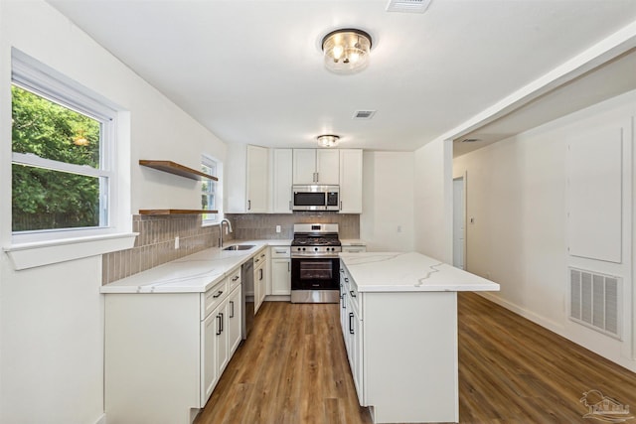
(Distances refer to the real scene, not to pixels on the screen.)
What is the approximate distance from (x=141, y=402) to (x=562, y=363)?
336 centimetres

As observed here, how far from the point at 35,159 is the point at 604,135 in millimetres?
4270

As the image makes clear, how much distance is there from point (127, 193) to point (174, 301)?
0.85 metres

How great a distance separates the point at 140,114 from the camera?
2078 mm

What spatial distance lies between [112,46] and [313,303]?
11.6 feet

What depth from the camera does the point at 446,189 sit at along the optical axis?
3.72m

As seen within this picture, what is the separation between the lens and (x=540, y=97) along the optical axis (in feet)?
8.31

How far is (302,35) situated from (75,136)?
148 centimetres

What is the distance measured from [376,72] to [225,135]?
7.97 ft

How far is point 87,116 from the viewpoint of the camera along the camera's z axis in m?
1.77

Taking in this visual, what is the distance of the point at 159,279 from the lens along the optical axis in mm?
1882

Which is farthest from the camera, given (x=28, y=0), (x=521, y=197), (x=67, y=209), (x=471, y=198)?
(x=471, y=198)

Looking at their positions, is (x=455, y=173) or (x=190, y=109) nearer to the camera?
(x=190, y=109)

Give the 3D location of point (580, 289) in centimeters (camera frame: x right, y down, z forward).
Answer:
(267, 79, 280)

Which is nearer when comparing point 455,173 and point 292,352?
point 292,352

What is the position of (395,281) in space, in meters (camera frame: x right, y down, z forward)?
(0.51, 0.46, 1.82)

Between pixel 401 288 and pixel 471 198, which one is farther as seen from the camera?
pixel 471 198

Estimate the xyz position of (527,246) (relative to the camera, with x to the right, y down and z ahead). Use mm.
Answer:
(2665, 443, 3520)

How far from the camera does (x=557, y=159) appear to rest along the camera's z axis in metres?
3.11

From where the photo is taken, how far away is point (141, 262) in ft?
6.96

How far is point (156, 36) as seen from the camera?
159 cm

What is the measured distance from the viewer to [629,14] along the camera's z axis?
1.41 meters

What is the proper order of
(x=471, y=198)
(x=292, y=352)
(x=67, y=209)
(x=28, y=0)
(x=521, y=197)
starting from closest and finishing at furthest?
(x=28, y=0)
(x=67, y=209)
(x=292, y=352)
(x=521, y=197)
(x=471, y=198)
